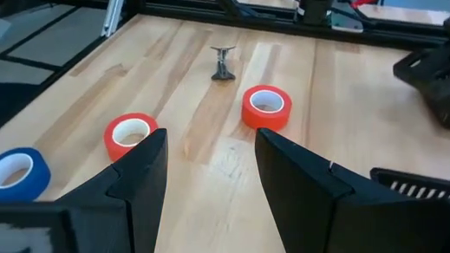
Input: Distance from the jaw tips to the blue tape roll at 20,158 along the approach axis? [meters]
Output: Approximately 0.161 m.
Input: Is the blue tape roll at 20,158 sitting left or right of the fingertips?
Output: Left.
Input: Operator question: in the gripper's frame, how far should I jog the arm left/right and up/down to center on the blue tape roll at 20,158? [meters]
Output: Left: 0.194 m, down: 0.114 m.
